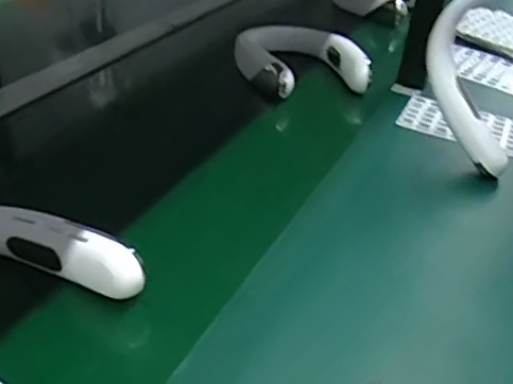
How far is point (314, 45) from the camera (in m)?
0.920
